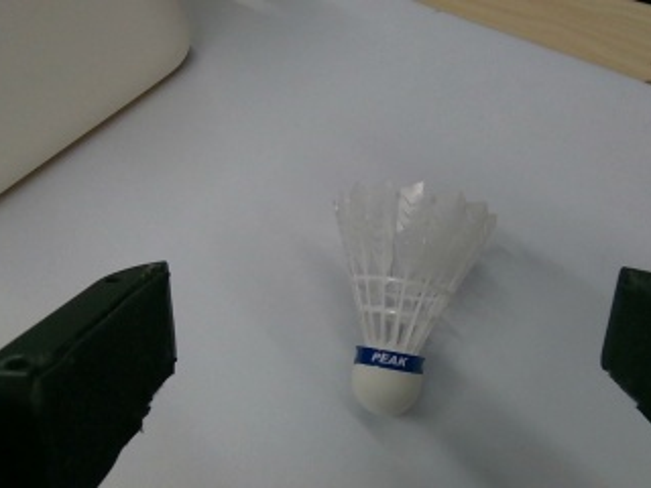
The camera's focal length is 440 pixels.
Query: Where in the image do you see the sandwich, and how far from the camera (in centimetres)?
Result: Not visible.
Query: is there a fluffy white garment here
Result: No.
